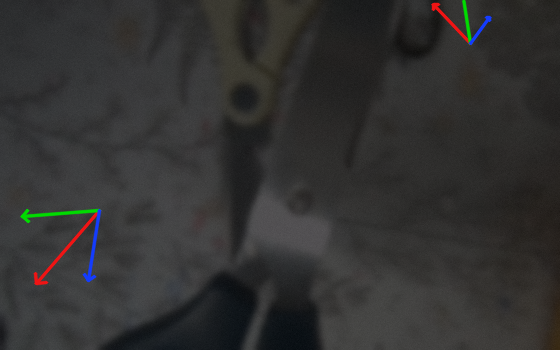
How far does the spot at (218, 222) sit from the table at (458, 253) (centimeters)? 12.9 centimeters
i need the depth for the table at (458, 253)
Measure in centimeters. 19.7 centimeters
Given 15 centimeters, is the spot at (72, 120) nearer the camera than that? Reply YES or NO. NO
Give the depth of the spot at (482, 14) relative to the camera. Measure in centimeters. 20.9 centimeters
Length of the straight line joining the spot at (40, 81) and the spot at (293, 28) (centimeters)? 13.3 centimeters
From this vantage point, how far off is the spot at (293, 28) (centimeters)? 21.1 centimeters
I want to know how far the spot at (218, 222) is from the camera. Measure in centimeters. 21.4 centimeters
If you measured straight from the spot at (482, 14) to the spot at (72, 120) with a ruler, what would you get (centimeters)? 22.4 centimeters
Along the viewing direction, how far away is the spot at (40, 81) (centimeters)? 23.2 centimeters
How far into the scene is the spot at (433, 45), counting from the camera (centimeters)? 20.7 centimeters
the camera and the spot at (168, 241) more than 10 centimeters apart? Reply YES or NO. YES
